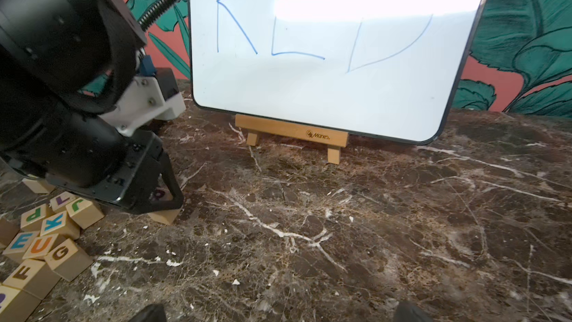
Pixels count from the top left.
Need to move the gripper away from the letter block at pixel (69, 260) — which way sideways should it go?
Right.
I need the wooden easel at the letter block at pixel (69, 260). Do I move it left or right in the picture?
Left.
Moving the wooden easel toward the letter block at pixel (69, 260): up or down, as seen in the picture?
Down.
